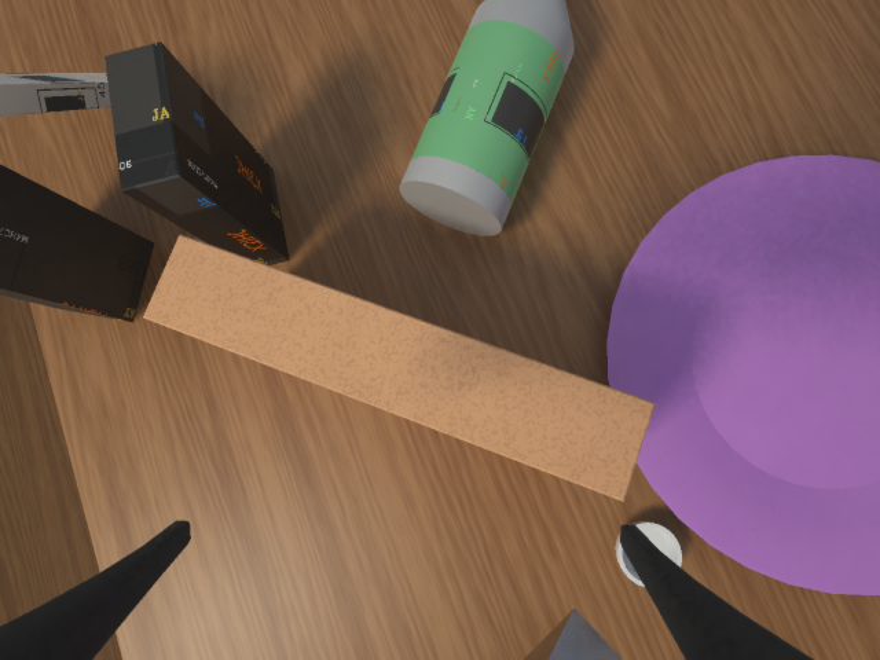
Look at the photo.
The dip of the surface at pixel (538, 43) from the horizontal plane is 28°.
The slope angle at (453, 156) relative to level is 6°.
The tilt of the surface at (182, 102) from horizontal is 90°.
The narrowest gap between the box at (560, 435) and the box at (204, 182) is 15 millimeters.
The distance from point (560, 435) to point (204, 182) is 192 millimeters.
